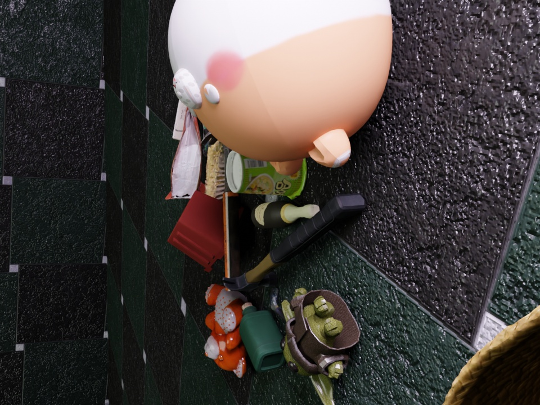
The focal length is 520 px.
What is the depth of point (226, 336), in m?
1.033
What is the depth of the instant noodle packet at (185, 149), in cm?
116.6
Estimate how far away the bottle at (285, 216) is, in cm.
84.4
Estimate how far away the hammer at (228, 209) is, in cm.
96.2
